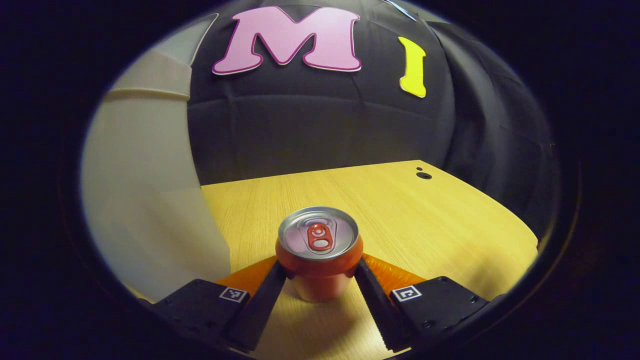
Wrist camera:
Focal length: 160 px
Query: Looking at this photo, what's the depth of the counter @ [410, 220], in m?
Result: 0.281 meters
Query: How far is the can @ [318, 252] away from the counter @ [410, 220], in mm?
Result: 266 millimeters
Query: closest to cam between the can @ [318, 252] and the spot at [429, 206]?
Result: The can @ [318, 252]
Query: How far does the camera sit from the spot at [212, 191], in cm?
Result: 38.6 centimeters
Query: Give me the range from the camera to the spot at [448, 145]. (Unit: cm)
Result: 54.0 centimeters
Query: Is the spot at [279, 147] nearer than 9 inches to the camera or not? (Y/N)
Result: N
